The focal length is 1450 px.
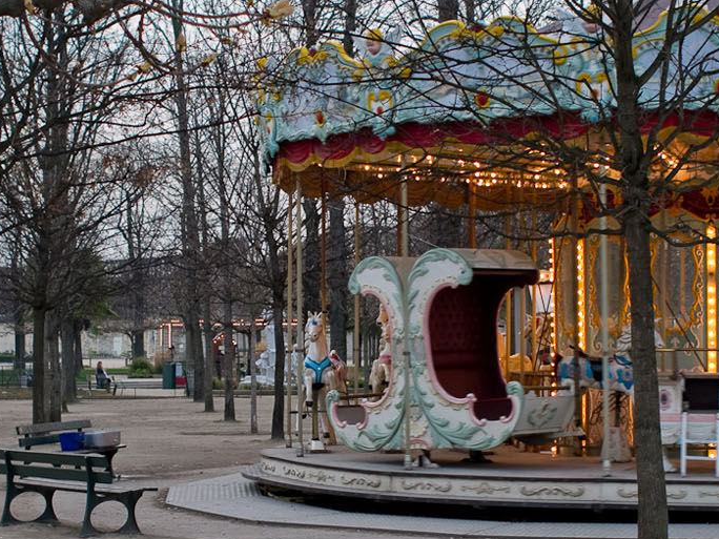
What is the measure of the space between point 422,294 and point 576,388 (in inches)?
106

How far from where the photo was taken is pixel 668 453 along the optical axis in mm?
16668

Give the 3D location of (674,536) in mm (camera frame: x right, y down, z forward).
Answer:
(2987, 2532, 13606)

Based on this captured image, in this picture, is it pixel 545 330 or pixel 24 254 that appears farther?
pixel 24 254

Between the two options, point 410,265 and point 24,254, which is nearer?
point 410,265

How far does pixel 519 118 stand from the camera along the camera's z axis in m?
15.6

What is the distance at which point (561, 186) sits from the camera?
20.1 m

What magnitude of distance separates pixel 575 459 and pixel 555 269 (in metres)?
2.89

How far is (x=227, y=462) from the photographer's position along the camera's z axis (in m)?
23.0

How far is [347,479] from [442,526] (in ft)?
6.59

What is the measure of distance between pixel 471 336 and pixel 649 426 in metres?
9.65

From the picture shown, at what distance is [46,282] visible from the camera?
89.2 ft

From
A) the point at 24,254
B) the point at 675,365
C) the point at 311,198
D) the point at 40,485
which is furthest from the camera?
the point at 24,254

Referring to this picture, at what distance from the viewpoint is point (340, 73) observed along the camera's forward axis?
16779 mm

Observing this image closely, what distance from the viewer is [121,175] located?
42.3 feet

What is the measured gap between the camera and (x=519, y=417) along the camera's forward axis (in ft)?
57.0

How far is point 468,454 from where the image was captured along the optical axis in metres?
17.1

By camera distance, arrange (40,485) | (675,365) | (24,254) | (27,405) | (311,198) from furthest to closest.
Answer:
(27,405), (24,254), (311,198), (675,365), (40,485)

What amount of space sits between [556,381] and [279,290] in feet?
33.7

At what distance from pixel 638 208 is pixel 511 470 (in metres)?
7.11

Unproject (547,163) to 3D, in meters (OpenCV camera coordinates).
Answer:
(1.69, -0.95, 13.09)

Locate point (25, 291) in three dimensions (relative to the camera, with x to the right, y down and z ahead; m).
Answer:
(-6.96, 0.47, 30.48)

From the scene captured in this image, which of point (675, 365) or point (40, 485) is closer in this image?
point (40, 485)
